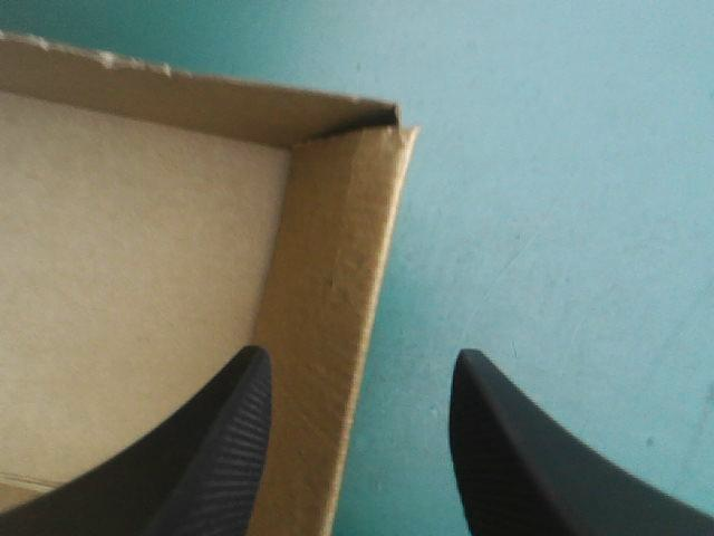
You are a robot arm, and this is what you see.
Input: how far is it the surface at column 249, row 252 to the surface at column 443, row 197
A rough figure will do. Spell it out.
Output: nine centimetres
Input: I'm checking: the surface at column 58, row 388 further than 10 centimetres from the camera?
Output: yes
Input: how far away is the surface at column 78, row 26 from the camera in this shot
A rough figure will do. Spell it out.
Output: twenty-five centimetres
Input: Give me the range from the camera to the surface at column 611, row 459. A rough figure will do. Spell it out.
Output: twenty-six centimetres
Input: What's the z-distance of the surface at column 490, row 84 from the camera? A rough figure will do. Spell it out.
Output: twenty-six centimetres
Input: Say the depth of the surface at column 249, row 252. A rough figure will do. Spell it out.
Output: twenty-five centimetres
Input: how far is it the surface at column 611, row 459 to the surface at column 78, row 26
A rough figure will do. Spell it out.
Output: thirty-two centimetres
